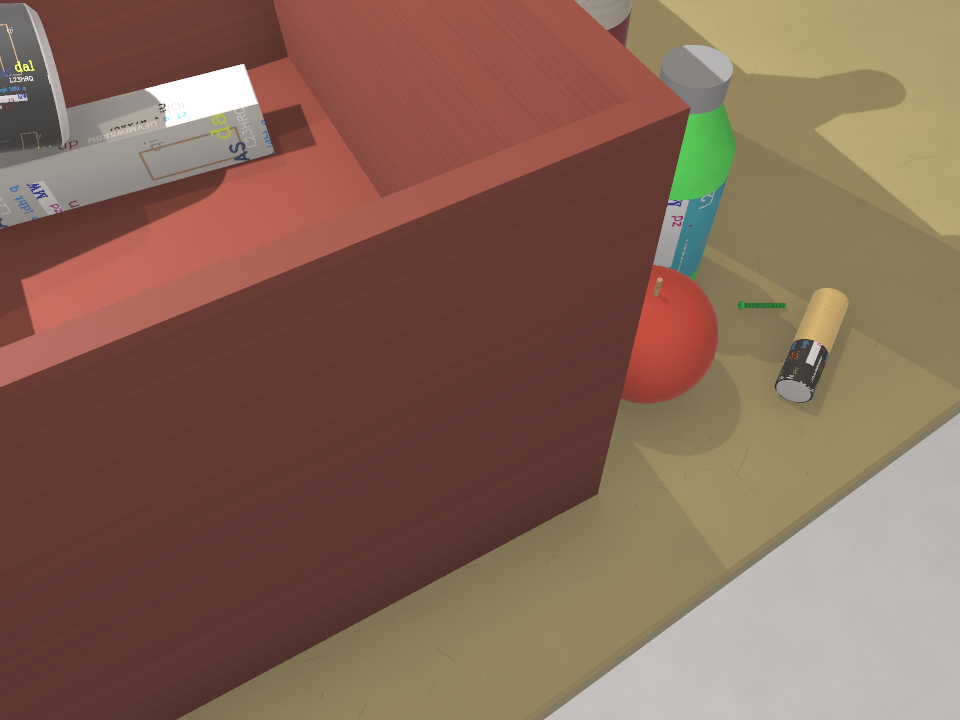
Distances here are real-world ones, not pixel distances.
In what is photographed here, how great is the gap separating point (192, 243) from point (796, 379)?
0.343 meters

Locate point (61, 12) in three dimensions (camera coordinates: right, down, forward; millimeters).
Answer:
(-251, -208, 459)

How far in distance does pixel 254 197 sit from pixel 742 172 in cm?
30.3

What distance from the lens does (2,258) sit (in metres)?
0.451

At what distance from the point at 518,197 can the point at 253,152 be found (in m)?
0.364

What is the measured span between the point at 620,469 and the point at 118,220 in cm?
33.3

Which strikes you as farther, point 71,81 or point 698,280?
point 71,81

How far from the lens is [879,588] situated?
43.84 inches

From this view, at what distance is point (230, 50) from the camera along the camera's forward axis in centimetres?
52.7

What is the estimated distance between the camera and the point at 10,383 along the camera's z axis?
0.461 ft

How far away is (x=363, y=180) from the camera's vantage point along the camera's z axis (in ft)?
1.569

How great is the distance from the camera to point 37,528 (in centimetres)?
17.6

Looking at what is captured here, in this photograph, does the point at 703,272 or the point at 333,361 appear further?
the point at 703,272

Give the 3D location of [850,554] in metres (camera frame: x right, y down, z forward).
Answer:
(0.553, 0.290, 1.142)

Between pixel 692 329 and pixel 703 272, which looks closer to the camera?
pixel 692 329

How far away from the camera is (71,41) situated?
0.473 metres

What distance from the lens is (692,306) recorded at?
346 millimetres
